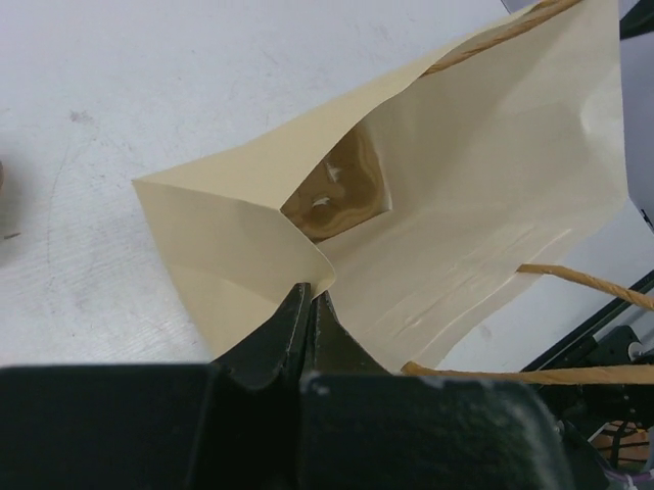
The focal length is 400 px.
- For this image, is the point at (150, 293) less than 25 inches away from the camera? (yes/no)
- yes
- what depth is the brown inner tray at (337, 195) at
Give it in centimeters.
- approx. 37.7 centimeters
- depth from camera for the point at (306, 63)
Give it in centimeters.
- approx. 48.0 centimeters
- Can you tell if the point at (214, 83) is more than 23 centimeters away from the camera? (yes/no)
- yes
